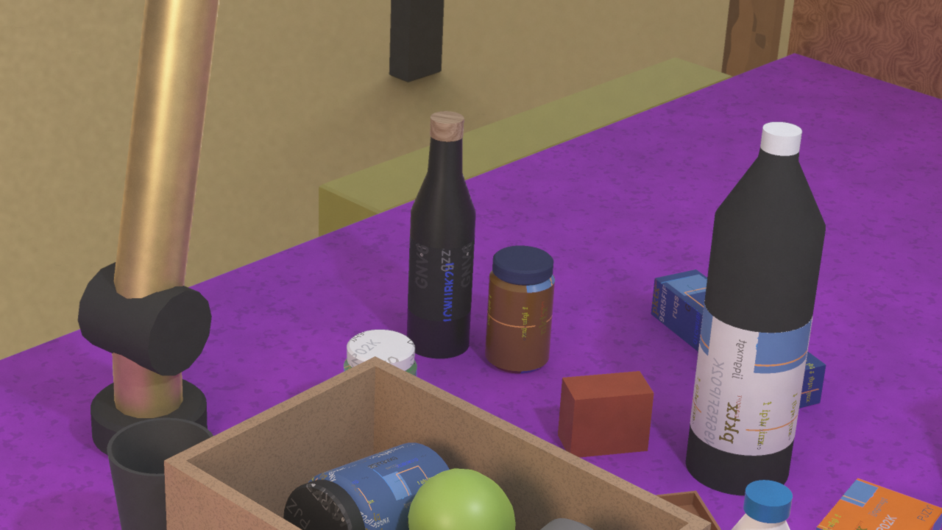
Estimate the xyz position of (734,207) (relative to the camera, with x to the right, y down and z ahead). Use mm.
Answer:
(207, -45, 1361)

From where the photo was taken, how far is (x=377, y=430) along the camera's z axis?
4.251 ft

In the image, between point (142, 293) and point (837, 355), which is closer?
point (142, 293)

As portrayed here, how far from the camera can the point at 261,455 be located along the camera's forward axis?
1.208 m

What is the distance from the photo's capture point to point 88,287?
142.6cm

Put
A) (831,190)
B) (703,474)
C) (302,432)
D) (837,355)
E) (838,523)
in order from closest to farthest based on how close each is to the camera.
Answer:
(302,432)
(838,523)
(703,474)
(837,355)
(831,190)

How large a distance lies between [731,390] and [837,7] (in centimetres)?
111.2

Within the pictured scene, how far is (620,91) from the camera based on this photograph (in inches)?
113.23

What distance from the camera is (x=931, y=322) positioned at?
1.739 metres

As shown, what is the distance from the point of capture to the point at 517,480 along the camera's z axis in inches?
47.58

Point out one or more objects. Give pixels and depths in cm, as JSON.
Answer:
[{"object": "bottle", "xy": [756, 321], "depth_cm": 137.4}, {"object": "jar", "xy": [519, 309], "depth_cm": 157.5}]

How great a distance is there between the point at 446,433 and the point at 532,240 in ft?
2.122

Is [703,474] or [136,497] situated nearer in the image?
[136,497]

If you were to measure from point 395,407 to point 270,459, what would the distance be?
0.350 ft

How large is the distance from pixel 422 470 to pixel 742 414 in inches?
13.10

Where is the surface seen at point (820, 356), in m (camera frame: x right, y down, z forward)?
(0.335, 0.088, 1.666)

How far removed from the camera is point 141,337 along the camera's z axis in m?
1.392

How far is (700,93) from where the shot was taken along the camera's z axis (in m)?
2.289
